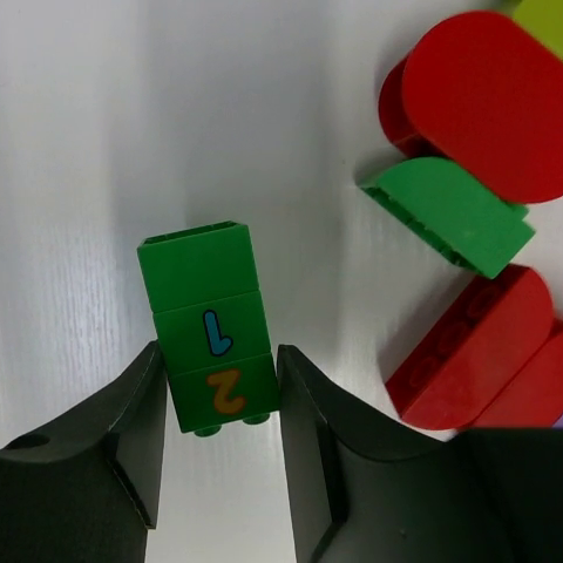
Which way should the camera pan to push the small green brick at (181, 327) further from the centre of the view, right or left? right
To push the small green brick at (181, 327) off the nearer of the photo's left and right edges, which side of it do I poke, right or left? right
Reading the picture as a north-up map, is the green lego at (477, 231) further north than the small green brick at (181, 327)? yes
